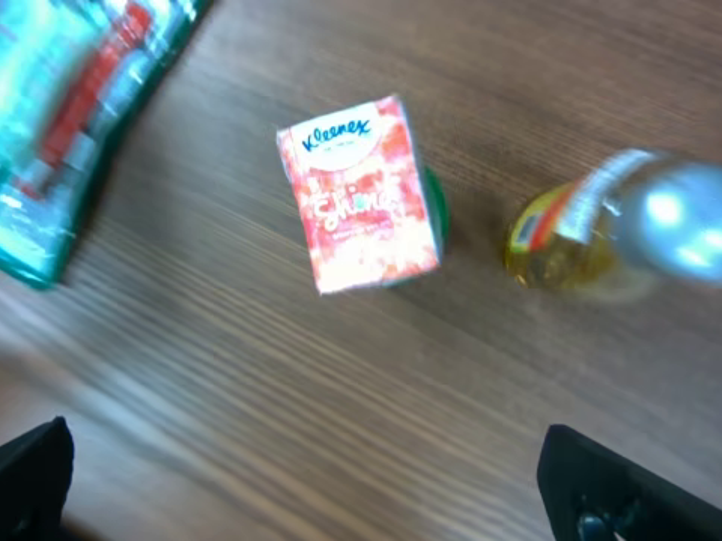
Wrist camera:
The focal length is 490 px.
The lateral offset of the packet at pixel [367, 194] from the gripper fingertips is 2.5 centimeters to the right.
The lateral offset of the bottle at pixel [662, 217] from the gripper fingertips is 9.7 centimeters to the right.
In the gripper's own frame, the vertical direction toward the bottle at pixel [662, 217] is up.
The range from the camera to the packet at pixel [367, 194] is 20.1 centimeters.
